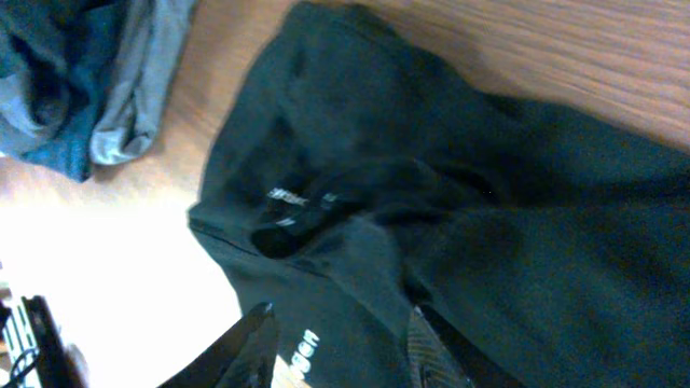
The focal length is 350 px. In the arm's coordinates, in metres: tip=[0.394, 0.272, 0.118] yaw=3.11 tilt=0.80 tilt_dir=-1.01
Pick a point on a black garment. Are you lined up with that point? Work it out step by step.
Black garment: pixel (405, 190)
Going straight down, the gripper lands at: (450, 292)
Gap right in the image ≈ -0.007 m
Gap up in the image ≈ 0.051 m
Image right, in the arm's axes = (cos(yaw), sin(yaw)) = (cos(3.11), sin(3.11)) = (-1.000, 0.032)
Image up, in the arm's axes = (-sin(yaw), cos(yaw)) = (-0.032, -1.000)
Move = gap right × image right + gap up × image up = -0.007 × (-1.000, 0.032) + 0.051 × (-0.032, -1.000) = (0.005, -0.051) m
Target = tip + move = (0.394, 0.272) + (0.005, -0.051) = (0.399, 0.221) m
Distance to move = √(0.005² + (-0.051)²) = 0.051 m
Lined up (within 0.02 m)? 0.051 ≥ 0.02, so no
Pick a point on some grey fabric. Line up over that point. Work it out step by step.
Grey fabric: pixel (156, 25)
Going straight down, the gripper lands at: (450, 292)
Gap right in the image ≈ -0.306 m
Gap up in the image ≈ 0.281 m
Image right, in the arm's axes = (cos(yaw), sin(yaw)) = (cos(3.11), sin(3.11)) = (-1.000, 0.032)
Image up, in the arm's axes = (-sin(yaw), cos(yaw)) = (-0.032, -1.000)
Move = gap right × image right + gap up × image up = -0.306 × (-1.000, 0.032) + 0.281 × (-0.032, -1.000) = (0.297, -0.291) m
Target = tip + move = (0.394, 0.272) + (0.297, -0.291) = (0.691, -0.019) m
Distance to move = √(0.297² + (-0.291)²) = 0.416 m
Lined up already (within 0.02 m)? 0.416 ≥ 0.02, so no
